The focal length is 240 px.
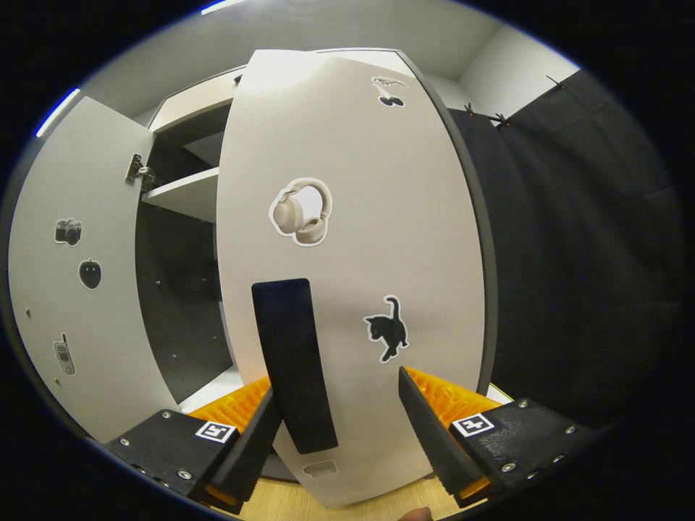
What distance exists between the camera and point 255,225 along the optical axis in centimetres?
19.6

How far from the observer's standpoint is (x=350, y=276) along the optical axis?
20.7 centimetres

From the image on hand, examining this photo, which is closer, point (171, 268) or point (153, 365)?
point (153, 365)

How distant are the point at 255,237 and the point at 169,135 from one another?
16.23 inches

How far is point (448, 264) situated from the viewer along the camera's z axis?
222mm

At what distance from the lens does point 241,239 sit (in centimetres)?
19.3

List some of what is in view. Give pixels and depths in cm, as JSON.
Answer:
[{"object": "inner shelf", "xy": [184, 192], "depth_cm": 31.3}]

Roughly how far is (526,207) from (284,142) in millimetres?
962

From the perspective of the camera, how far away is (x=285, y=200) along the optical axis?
20.1 cm

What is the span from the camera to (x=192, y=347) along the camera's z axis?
39.4cm

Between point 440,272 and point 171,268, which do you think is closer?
point 440,272

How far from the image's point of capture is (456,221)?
226 millimetres

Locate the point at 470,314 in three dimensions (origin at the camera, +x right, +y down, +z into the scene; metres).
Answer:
(0.136, 0.066, 0.223)

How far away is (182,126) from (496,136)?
118.0 cm

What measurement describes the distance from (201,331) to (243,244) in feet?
1.330

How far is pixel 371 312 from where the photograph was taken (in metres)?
0.208

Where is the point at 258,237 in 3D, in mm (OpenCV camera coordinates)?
(-80, -24, 195)
